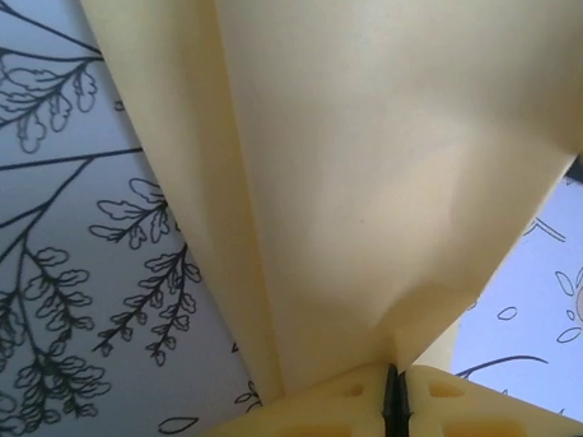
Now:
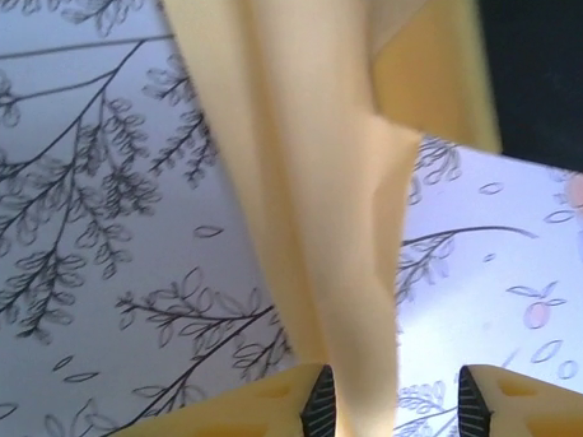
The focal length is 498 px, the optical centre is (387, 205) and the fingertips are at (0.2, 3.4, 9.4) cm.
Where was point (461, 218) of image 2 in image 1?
[480, 352]
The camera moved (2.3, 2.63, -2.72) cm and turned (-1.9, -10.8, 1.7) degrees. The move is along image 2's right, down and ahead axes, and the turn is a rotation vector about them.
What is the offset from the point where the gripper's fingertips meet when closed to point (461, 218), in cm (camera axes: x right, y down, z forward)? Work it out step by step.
In image 1: (480, 352)
Lens distortion: small
Corrected for the turn = (480, 352) rotated by (1.9, 10.8, -1.7) degrees = (585, 337)
Parallax in x = 585 − 461 = 124 px
Pixels from centre = 585 − 387 = 198 px
Depth = (focal length × move right − pixels from centre × move ahead) / parallax = (498 × 2.3 − 198 × (-2.72)) / 124 = (1145.4 − (-538.56)) / 124 = 1683.96 / 124 = 13.6 cm
Right of the camera = (x − centre x) × depth / focal length = (461 − 387) × 13.6 / 498 = 2.0 cm
Down from the camera = (y − centre y) × depth / focal length = (218 − 205) × 13.6 / 498 = 0.4 cm
From the fingertips = (right, down, depth) − fingertips = (2.0, 0.4, 13.6) − (0.2, 3.4, 9.4) = (1.8, -3.0, 4.2) cm
Would the fingertips close on that exact spot? no
